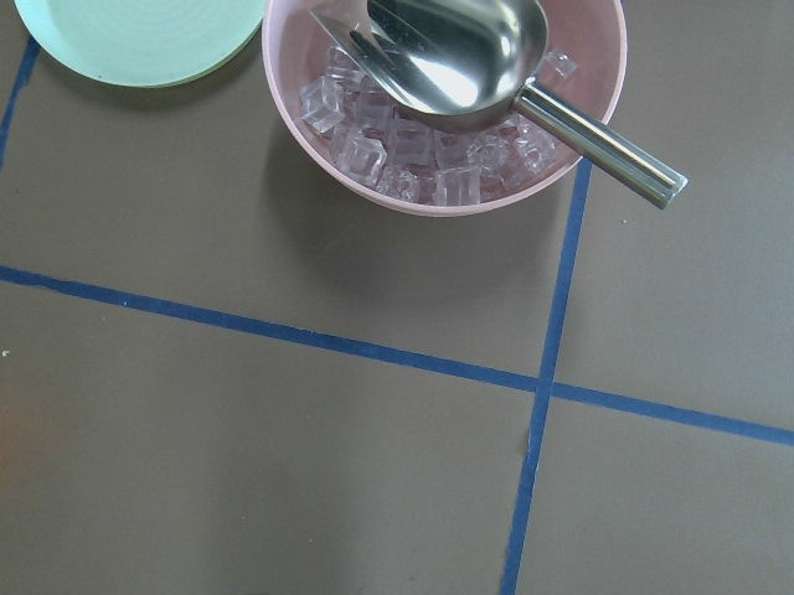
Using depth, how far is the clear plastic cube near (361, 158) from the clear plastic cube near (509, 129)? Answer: 9.3 cm
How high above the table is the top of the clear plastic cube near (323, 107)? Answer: 6.3 cm
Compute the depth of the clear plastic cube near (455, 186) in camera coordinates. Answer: 34.6 cm
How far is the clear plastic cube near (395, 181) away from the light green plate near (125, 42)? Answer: 22.4 cm
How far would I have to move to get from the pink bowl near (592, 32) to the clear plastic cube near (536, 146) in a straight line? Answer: 7.6 cm
